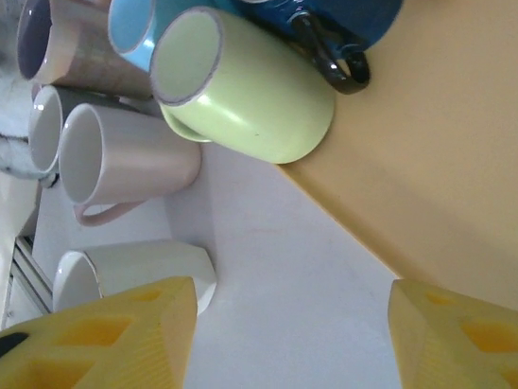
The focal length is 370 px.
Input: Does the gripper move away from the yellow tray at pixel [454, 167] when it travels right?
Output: No
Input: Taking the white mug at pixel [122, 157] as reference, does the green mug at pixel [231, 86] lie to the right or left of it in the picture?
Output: Right
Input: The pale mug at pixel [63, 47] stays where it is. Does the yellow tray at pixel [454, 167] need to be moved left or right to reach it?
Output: Left
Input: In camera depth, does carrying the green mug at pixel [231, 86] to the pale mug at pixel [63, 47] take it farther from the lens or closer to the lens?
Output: Farther
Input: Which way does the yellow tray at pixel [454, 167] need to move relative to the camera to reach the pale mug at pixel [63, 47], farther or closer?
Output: Farther
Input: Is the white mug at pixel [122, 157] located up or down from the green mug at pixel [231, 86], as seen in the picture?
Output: Down
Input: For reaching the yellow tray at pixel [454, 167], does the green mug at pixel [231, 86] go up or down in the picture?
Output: Down
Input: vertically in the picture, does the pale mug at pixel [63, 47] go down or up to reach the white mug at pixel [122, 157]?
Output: Down
